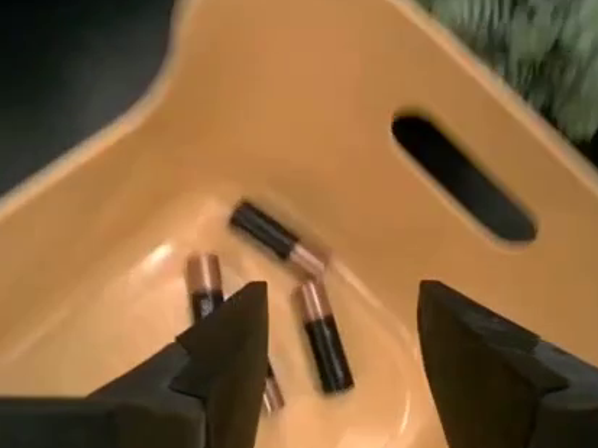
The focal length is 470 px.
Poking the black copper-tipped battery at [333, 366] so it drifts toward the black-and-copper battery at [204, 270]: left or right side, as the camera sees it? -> right
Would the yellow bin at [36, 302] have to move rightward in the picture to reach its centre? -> yes
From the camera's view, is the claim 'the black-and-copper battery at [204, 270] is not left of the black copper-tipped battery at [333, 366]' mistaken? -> yes
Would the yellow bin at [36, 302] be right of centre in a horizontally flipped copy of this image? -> yes
